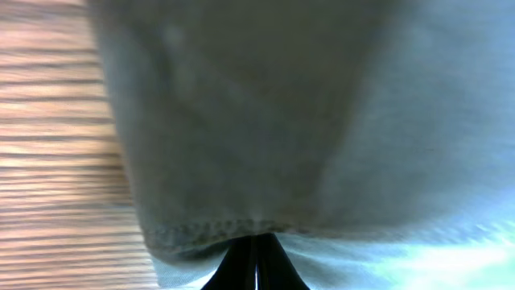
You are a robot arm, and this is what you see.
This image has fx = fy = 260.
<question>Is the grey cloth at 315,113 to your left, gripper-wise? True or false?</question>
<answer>False.</answer>
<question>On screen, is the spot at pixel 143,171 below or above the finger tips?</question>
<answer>Above.</answer>
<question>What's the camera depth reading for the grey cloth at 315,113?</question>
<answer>0.082 meters.</answer>
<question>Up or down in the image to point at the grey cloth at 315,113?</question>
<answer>Up.</answer>
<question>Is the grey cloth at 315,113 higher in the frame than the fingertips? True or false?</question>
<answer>True.</answer>
